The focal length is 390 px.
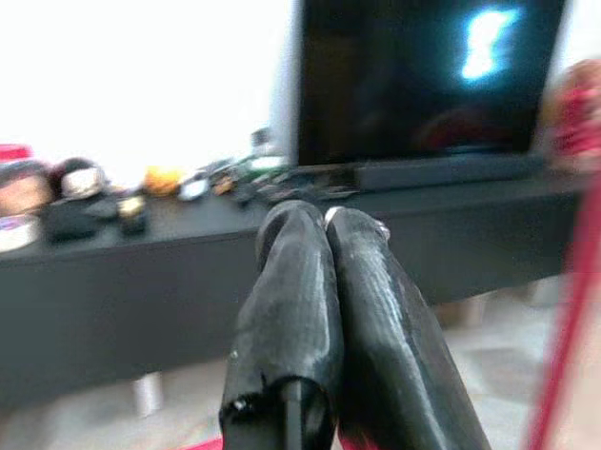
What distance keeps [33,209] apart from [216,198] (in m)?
0.404

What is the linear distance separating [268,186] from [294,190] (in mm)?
80

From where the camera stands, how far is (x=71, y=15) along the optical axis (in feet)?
2.895

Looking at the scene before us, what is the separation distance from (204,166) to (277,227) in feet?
3.545

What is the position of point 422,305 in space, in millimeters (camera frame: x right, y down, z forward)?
(20, 14, 65)

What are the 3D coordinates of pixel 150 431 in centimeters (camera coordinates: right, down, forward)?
(-38.2, 52.3, 96.9)

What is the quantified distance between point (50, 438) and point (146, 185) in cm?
65.7

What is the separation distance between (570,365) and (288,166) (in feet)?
2.848

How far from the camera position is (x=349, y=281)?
6.5cm

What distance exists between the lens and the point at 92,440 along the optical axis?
932mm

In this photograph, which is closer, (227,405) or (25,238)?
(227,405)

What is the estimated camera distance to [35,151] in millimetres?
963

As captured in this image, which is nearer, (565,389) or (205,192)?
(565,389)

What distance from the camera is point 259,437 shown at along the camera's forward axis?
59 mm

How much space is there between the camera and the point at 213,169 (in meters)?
1.078

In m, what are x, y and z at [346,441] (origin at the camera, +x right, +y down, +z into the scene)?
(0.008, 0.039, 0.069)

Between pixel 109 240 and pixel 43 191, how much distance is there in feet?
0.870

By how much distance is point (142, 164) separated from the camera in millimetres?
1020

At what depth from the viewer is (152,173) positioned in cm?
99.7

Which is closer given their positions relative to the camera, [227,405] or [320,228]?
[227,405]

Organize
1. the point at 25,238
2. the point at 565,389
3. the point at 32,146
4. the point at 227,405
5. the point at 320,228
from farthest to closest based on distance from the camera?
the point at 32,146, the point at 25,238, the point at 565,389, the point at 320,228, the point at 227,405

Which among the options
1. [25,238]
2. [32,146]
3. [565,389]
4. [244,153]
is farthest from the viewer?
[244,153]

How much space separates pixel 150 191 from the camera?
3.306ft
